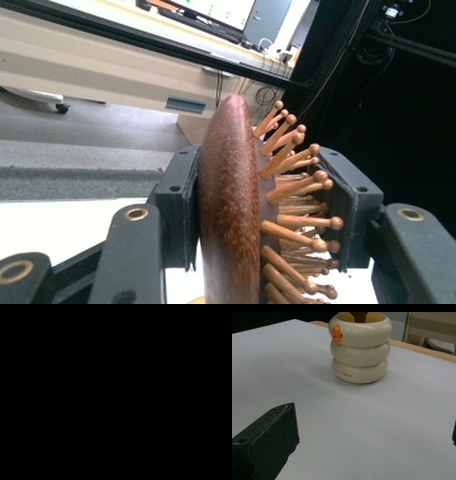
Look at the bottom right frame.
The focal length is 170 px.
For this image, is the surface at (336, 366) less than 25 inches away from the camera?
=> yep
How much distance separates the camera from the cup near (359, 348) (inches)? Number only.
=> 9.8
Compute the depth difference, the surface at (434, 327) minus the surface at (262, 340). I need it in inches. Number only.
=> 30.1
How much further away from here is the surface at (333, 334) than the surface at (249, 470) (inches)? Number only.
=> 7.2
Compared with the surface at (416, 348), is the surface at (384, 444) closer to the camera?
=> yep
